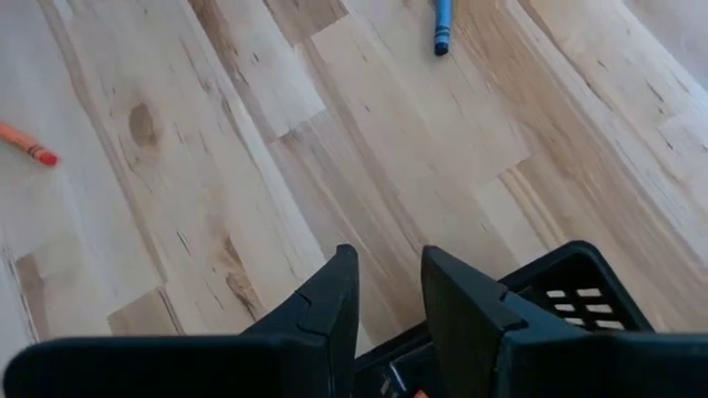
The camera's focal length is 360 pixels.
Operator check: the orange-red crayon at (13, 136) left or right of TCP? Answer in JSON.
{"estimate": "left"}
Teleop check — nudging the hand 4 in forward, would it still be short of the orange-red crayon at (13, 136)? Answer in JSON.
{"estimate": true}
